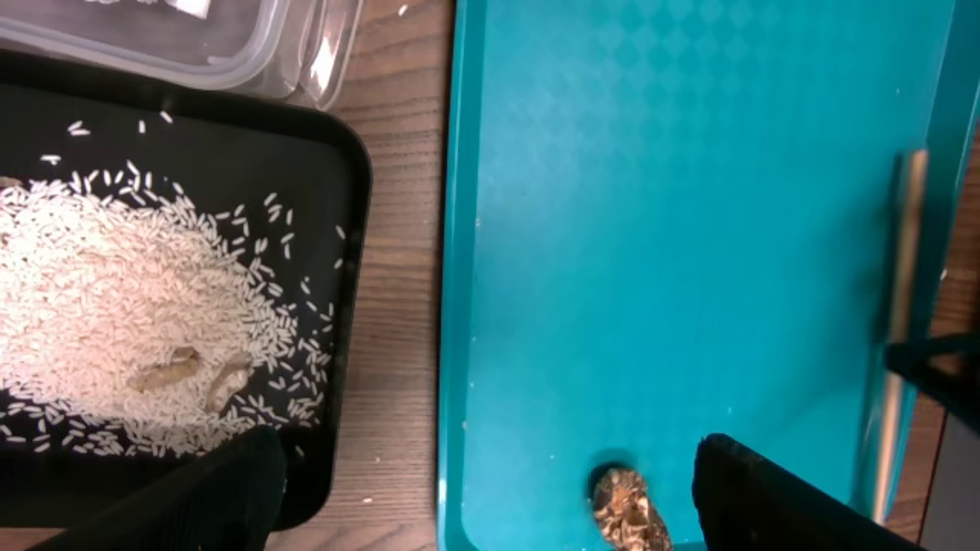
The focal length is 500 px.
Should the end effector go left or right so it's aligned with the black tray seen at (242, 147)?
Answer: left
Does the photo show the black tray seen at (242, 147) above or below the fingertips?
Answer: above
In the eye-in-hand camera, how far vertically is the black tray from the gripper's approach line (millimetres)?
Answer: up: 26 millimeters
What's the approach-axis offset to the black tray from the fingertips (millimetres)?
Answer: 157 millimeters
